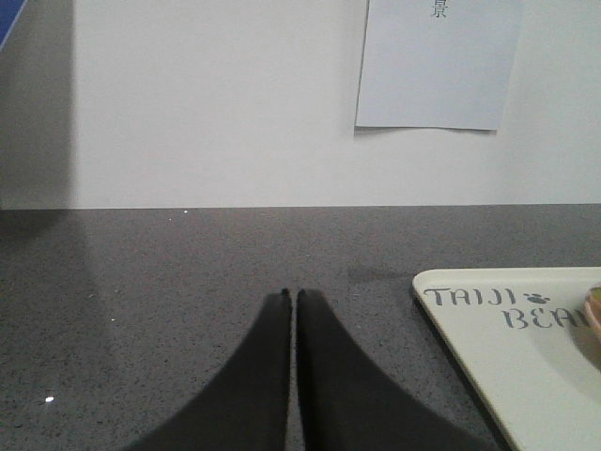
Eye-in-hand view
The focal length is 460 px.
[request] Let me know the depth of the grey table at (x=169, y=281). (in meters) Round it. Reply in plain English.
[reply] The photo places the grey table at (x=169, y=281) at a depth of 0.44 meters.
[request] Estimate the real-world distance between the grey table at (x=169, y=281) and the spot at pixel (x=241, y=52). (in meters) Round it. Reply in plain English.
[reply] The 3D distance between the grey table at (x=169, y=281) and the spot at pixel (x=241, y=52) comes to 0.33 meters.
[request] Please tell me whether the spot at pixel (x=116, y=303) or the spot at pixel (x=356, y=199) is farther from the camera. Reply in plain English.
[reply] Given the spot at pixel (x=116, y=303) and the spot at pixel (x=356, y=199), the farther one from the lens is the spot at pixel (x=356, y=199).
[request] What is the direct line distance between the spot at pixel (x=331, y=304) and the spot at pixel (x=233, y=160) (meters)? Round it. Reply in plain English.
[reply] As the crow flies, the spot at pixel (x=331, y=304) to the spot at pixel (x=233, y=160) is 0.31 meters.
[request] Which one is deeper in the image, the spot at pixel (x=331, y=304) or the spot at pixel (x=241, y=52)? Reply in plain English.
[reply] Between the spot at pixel (x=241, y=52) and the spot at pixel (x=331, y=304), the more distant from the lens is the spot at pixel (x=241, y=52).
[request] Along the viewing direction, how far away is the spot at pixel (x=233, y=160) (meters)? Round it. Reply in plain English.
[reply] The spot at pixel (x=233, y=160) appears at a camera distance of 0.65 meters.
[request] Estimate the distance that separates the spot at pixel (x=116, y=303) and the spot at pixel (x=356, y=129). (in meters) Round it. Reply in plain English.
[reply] The segment joining the spot at pixel (x=116, y=303) and the spot at pixel (x=356, y=129) has a length of 0.40 meters.
